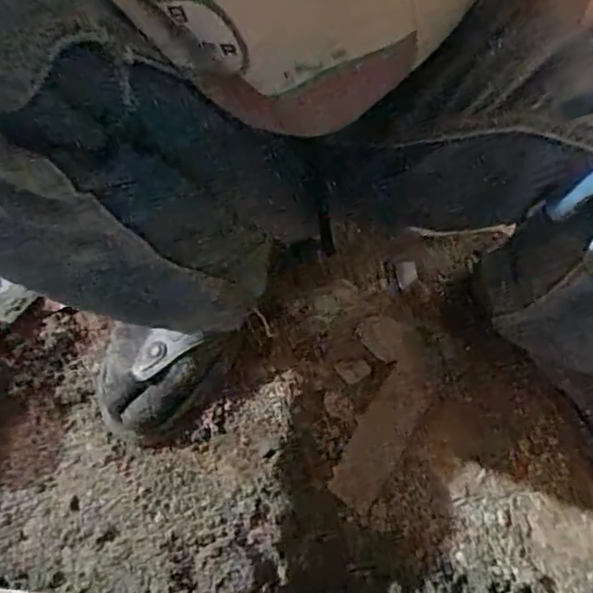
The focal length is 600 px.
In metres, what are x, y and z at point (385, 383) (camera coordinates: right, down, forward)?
(0.082, 0.080, 0.555)

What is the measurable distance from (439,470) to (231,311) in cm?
22.2

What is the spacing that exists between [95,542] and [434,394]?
1.018 ft

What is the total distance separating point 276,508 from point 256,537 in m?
0.028

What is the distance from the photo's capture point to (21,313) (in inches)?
23.25

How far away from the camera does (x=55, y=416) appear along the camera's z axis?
54.5 cm

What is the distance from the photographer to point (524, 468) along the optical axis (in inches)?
20.06

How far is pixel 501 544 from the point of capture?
48.2 centimetres

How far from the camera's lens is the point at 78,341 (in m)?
0.585

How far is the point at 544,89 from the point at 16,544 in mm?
484

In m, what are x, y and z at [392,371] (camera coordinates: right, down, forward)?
(0.089, 0.069, 0.559)

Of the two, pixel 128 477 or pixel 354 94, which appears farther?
pixel 128 477

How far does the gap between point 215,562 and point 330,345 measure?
212 mm

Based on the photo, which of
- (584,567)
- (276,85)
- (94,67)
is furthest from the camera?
(584,567)

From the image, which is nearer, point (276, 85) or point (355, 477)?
point (276, 85)

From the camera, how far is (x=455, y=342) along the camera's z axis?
56.0 centimetres

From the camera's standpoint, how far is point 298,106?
0.312 m

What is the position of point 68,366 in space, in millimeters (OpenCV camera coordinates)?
(-216, 66, 573)

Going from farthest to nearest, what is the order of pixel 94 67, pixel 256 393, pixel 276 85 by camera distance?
1. pixel 256 393
2. pixel 276 85
3. pixel 94 67

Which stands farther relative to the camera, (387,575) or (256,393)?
(256,393)

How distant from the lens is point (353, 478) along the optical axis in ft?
1.698

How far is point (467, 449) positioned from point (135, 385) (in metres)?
0.291

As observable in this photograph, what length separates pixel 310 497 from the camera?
508mm
